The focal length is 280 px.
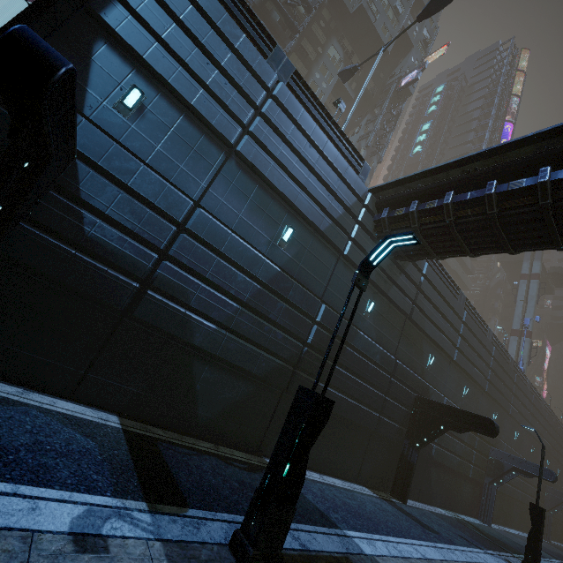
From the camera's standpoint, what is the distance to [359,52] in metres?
35.4

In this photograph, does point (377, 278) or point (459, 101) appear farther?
point (459, 101)

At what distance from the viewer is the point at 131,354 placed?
7471 millimetres

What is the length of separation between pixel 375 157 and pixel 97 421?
39.9m

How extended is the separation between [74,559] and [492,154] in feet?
44.5

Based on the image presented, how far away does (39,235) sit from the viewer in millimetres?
6249

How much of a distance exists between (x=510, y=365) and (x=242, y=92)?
101 feet

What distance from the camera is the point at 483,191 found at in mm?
9707

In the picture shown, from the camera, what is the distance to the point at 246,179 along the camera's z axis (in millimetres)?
9595

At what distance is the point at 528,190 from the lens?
346 inches

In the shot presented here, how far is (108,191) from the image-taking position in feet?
23.1

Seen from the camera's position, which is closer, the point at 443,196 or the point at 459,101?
the point at 443,196

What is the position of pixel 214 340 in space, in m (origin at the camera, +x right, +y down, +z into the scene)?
(-2.03, 1.79, 8.61)

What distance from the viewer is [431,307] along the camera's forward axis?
54.0ft

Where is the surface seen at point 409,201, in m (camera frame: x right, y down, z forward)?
(5.48, -3.41, 12.07)

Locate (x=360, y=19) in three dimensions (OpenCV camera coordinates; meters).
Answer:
(9.07, -30.07, 32.49)

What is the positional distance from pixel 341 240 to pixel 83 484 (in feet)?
35.1

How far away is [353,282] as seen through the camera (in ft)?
17.6

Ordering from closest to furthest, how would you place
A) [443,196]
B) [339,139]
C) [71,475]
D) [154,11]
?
[71,475]
[154,11]
[443,196]
[339,139]

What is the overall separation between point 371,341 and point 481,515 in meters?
17.8

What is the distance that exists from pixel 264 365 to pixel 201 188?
6104 mm

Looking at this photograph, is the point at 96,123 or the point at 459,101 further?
the point at 459,101

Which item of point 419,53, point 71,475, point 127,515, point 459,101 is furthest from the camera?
point 459,101
